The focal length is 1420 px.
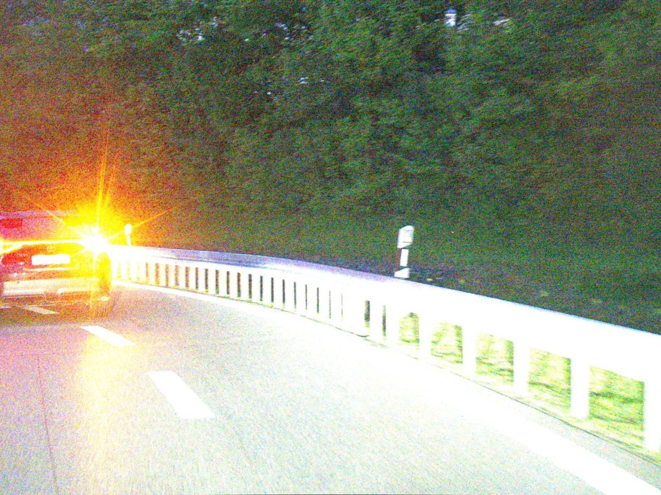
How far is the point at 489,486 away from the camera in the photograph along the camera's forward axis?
8.04m

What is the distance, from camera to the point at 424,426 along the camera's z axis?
33.5 feet

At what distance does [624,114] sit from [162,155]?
2080 cm

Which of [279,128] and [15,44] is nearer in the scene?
[279,128]

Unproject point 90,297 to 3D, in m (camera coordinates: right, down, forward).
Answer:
(-3.26, 0.68, 19.23)

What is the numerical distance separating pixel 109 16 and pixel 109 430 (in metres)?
30.9

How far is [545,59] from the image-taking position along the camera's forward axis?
64.7 feet

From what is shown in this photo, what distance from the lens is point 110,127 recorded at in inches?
1567

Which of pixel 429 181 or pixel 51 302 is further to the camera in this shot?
pixel 429 181

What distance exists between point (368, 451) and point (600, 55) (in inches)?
513

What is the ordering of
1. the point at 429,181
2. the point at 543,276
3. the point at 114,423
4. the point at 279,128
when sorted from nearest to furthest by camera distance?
the point at 114,423 → the point at 543,276 → the point at 429,181 → the point at 279,128

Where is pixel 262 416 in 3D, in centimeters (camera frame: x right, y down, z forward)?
(-51, 127, 1067)

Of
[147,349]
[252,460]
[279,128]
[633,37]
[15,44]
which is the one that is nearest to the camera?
[252,460]

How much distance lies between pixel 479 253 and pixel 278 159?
13.8 m

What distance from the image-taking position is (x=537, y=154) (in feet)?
68.5

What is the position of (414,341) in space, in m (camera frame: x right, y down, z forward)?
(0.96, 1.07, 16.18)

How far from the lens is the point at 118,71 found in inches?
1558

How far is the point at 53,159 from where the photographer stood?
4345 centimetres

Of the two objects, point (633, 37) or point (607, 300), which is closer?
point (607, 300)

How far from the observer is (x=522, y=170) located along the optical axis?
2175cm

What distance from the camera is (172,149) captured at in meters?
37.4

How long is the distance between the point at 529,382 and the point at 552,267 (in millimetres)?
6393

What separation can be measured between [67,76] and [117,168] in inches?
153
